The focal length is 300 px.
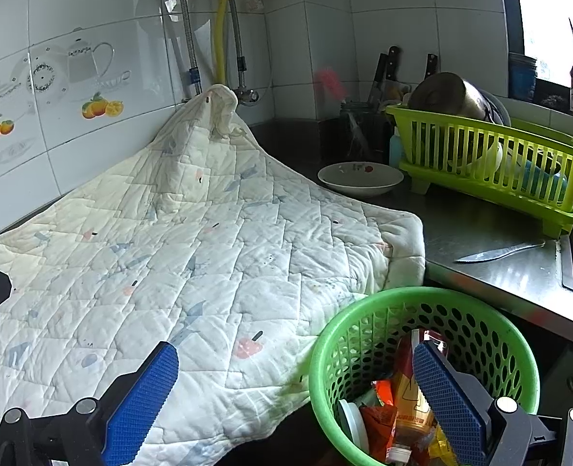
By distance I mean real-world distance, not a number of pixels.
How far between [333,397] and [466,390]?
1.053 ft

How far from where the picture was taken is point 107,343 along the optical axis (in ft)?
0.952

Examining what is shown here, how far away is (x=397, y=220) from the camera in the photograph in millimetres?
437

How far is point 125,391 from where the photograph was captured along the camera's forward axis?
0.068m

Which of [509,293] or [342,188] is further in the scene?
[342,188]

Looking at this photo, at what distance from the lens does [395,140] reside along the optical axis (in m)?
0.665

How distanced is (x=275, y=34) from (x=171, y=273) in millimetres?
735

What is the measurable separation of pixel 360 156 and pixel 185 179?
476mm

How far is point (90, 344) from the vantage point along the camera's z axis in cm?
28.8

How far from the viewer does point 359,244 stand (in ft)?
1.358

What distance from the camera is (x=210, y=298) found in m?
0.349

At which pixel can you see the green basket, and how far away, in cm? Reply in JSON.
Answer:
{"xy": [391, 314], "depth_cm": 38.5}

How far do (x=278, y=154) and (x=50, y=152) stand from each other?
2.122 feet

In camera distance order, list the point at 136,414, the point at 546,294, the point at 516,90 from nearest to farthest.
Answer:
the point at 136,414 < the point at 546,294 < the point at 516,90

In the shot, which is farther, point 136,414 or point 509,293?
point 509,293

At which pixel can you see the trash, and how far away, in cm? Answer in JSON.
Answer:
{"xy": [401, 416], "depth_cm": 28.5}

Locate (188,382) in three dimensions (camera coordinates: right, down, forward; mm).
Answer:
(-94, 138, 245)

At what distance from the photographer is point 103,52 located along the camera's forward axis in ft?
1.576

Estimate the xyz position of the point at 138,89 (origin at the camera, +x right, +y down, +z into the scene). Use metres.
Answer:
(-0.342, -0.341, 0.576)
